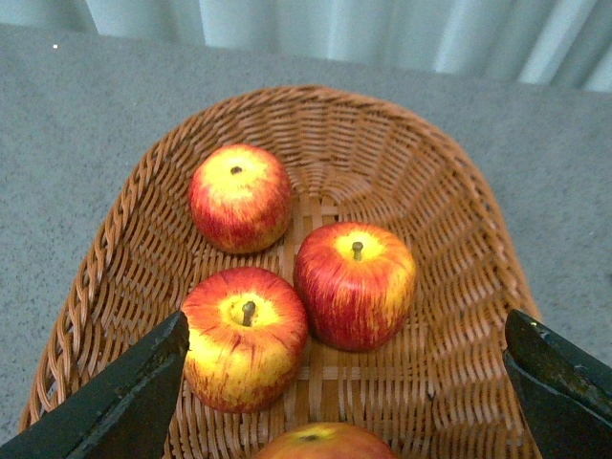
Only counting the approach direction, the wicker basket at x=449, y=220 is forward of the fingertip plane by 0.158 m.
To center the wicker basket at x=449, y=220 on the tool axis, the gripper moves 0.092 m to the right and 0.054 m down.
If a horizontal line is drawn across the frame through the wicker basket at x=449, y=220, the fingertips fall below it.
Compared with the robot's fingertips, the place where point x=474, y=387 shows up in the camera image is lower.
